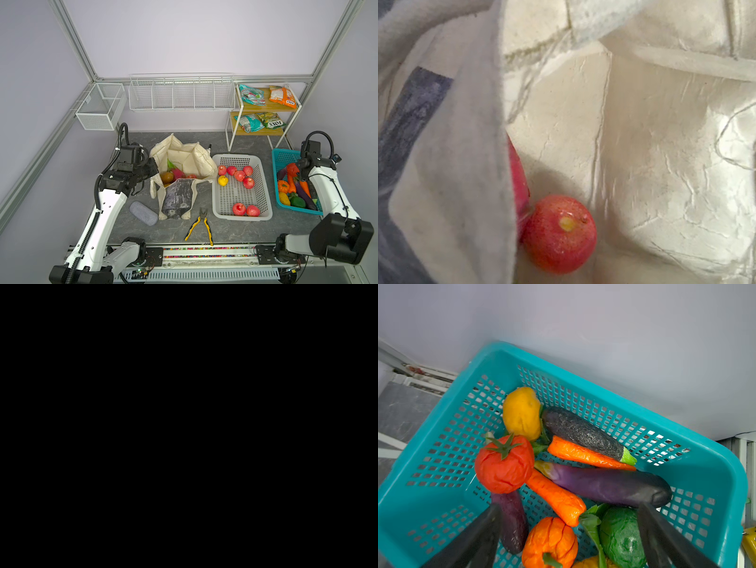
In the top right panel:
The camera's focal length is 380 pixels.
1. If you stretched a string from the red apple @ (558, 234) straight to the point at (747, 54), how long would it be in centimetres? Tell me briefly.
It comes to 17.7 cm.
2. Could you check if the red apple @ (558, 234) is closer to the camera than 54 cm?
Yes
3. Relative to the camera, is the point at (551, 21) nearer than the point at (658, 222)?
Yes
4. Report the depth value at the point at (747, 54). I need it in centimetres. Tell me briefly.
About 25.8 cm from the camera.
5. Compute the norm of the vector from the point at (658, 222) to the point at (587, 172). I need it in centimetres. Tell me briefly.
~7.7 cm
